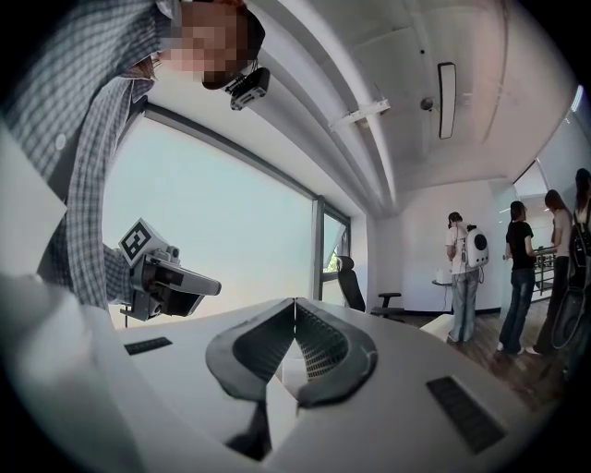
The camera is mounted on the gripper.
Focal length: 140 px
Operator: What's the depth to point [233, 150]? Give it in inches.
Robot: 32.8 inches.
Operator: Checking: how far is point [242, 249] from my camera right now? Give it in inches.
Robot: 36.4 inches.
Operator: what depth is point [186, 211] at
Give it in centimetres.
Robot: 67.5 centimetres.
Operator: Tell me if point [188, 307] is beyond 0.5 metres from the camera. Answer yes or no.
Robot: No.
